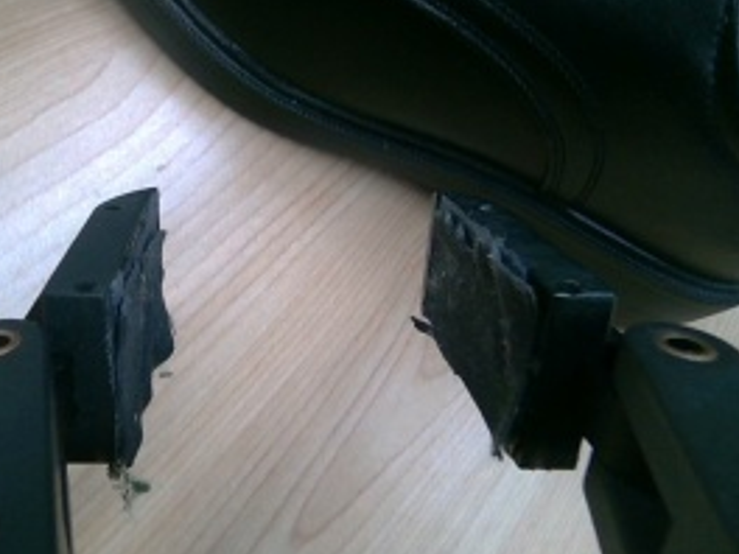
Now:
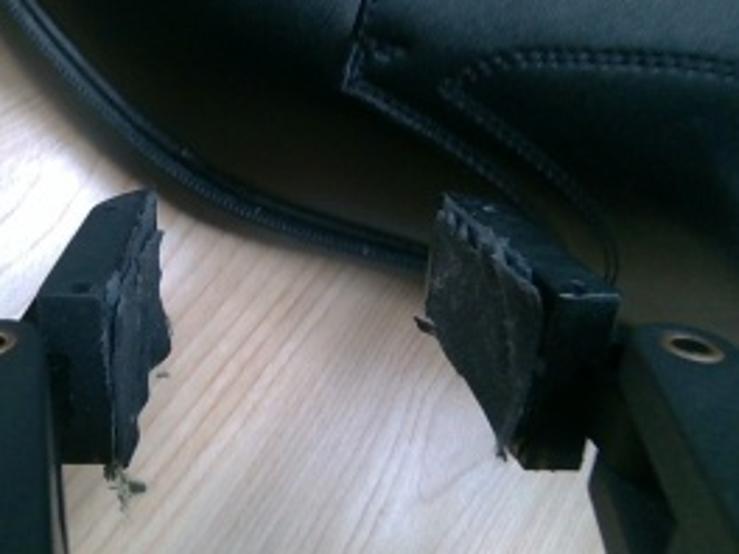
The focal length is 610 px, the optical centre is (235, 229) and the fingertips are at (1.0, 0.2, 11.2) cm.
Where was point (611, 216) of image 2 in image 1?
[598, 93]
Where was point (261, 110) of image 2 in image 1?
[305, 3]
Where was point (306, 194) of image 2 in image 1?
[339, 87]
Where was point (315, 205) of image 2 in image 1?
[346, 99]
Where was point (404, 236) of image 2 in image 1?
[423, 131]
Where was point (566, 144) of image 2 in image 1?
[564, 29]
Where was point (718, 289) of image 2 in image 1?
[692, 172]
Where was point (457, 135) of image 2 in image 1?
[470, 19]
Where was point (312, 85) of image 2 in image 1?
out of view
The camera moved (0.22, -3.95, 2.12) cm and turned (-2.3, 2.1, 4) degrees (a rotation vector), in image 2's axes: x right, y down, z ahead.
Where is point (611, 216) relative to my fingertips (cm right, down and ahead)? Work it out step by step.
In image 1: (598, 93)
Lens distortion: small
With the camera's turn undone = (598, 93) rotated by (2.3, -2.1, -4) degrees = (561, 46)
Shift in y = 46 − 216 = -170 px
Pixels from centre = 46 − 229 = -183 px
Depth = (focal length × move down − pixels from centre × move ahead) ÷ shift = (610 × (-3.95) − (-183) × 2.12) ÷ (-170) = (-2409.5 − (-387.96)) ÷ (-170) = -2021.54 ÷ (-170) = 11.9 cm
Right of the camera = (x − centre x) × depth ÷ focal length = (611 − 235) × 11.9 ÷ 610 = 7.3 cm
Down from the camera = (y − centre y) × depth ÷ focal length = (216 − 229) × 11.9 ÷ 610 = -0.3 cm
Offset = (right, down, depth) − fingertips = (7.3, -0.3, 11.9) − (1.0, 0.2, 11.2) = (6.3, -0.5, 0.7) cm
Would the fingertips close on that exact spot? no
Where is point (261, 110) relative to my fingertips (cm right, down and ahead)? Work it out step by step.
In image 1: (305, 3)
Lens distortion: small
With the camera's turn undone = (305, 3) rotated by (2.3, -2.1, -4) degrees = (266, -28)
Shift in y = -28 − 110 = -138 px
Pixels from centre = -28 − 229 = -257 px
Depth = (focal length × move down − pixels from centre × move ahead) ÷ shift = (610 × (-3.95) − (-257) × 2.12) ÷ (-138) = (-2409.5 − (-544.84)) ÷ (-138) = -1864.66 ÷ (-138) = 13.5 cm
Right of the camera = (x − centre x) × depth ÷ focal length = (261 − 235) × 13.5 ÷ 610 = 0.6 cm
Down from the camera = (y − centre y) × depth ÷ focal length = (110 − 229) × 13.5 ÷ 610 = -2.6 cm
Offset = (right, down, depth) − fingertips = (0.6, -2.6, 13.5) − (1.0, 0.2, 11.2) = (-0.4, -2.8, 2.3) cm
Would the fingertips close on that exact spot? no
